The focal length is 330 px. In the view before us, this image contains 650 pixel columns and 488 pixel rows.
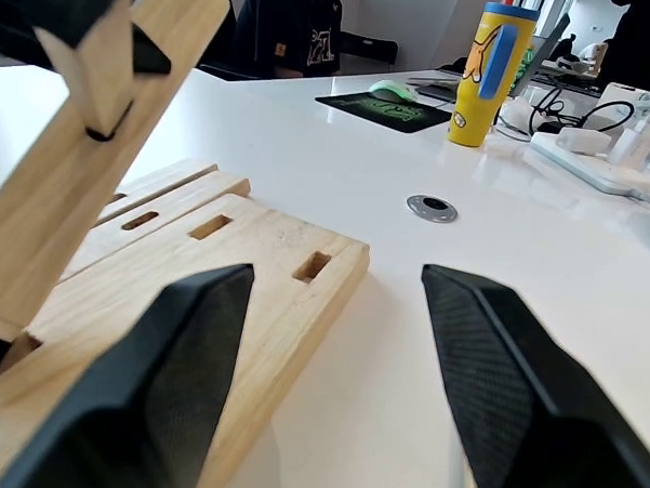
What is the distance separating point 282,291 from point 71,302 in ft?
0.338

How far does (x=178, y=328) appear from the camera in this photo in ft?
0.205

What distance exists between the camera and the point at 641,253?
1.174 feet

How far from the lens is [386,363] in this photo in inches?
7.40

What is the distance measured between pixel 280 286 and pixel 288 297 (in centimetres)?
1.0

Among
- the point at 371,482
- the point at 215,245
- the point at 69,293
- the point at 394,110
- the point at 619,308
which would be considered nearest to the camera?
the point at 371,482

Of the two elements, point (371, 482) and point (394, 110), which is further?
point (394, 110)

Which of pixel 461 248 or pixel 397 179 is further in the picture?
pixel 397 179

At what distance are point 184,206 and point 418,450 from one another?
22.8cm

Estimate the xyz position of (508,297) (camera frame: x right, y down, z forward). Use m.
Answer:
(0.040, 0.012, 0.070)

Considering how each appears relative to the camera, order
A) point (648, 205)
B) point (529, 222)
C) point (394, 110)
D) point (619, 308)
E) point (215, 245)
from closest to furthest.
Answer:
1. point (215, 245)
2. point (619, 308)
3. point (529, 222)
4. point (648, 205)
5. point (394, 110)

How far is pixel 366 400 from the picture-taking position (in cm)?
16.8

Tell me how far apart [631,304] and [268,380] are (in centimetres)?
31.7

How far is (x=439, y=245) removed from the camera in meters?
0.312

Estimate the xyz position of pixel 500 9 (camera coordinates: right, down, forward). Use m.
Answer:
(0.261, -0.349, 0.504)

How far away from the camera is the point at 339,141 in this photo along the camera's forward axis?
1.723ft

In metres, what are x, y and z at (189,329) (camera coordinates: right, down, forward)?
(-0.027, 0.017, 0.064)

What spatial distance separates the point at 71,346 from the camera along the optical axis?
13.8cm

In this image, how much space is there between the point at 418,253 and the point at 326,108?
485 millimetres

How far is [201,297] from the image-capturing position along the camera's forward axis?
70 mm

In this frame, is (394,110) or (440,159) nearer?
(440,159)

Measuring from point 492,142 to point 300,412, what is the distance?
0.668 m

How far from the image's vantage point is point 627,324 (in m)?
0.253
